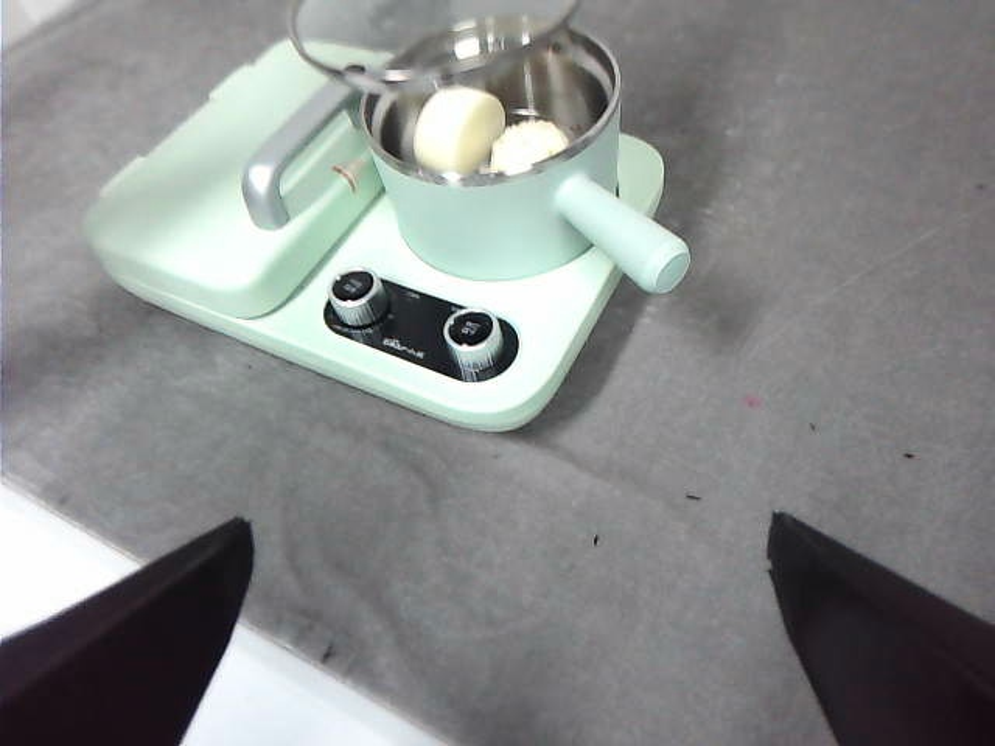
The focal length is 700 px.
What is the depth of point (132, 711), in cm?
9.0
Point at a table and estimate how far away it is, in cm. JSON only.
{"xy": [745, 467], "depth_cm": 41.3}
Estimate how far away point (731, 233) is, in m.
0.519
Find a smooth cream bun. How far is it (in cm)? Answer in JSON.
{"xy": [457, 128], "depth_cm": 43.6}
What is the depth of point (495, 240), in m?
0.416
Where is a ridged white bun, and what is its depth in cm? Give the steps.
Pixel: (526, 148)
Opposite edges: (492, 163), (557, 127)
Apparent size = sqrt((557 - 492)^2 + (163 - 127)^2) = 74 px
True size ≈ 4.6 cm
Depth = focal length * true size / apparent size = 700 * 4.6 / 74 = 43.5 cm
